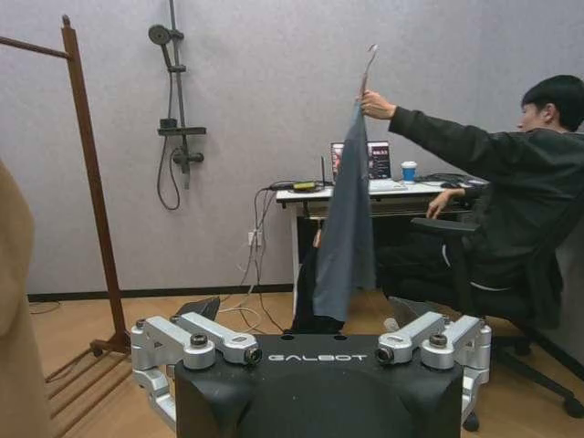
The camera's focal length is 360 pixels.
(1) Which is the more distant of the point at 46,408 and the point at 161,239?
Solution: the point at 161,239
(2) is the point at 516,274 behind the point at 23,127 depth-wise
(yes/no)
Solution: no
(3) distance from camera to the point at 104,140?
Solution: 2.23 metres
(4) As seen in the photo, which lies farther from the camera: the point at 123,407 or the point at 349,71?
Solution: the point at 349,71
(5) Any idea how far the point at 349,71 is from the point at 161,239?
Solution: 1.60 metres
